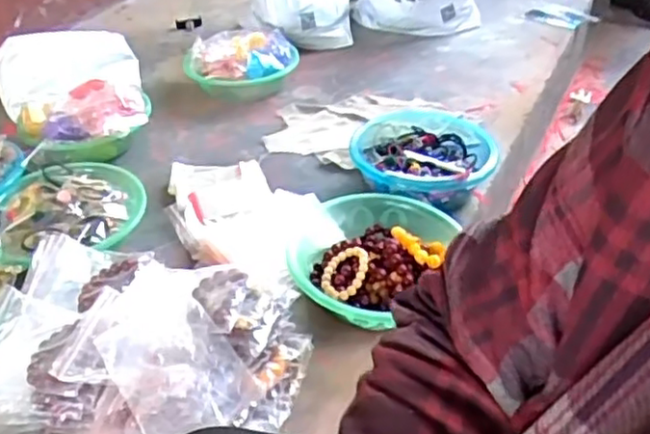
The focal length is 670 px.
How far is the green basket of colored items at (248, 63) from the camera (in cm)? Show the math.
Edge pixels: (183, 61), (299, 61)
Actual span ≈ 24.3 cm
Span in the image = 299 − 183 = 116 px
Distance = focal length × actual span ÷ span in the image = 670 × 24.3 ÷ 116 = 140.4 cm
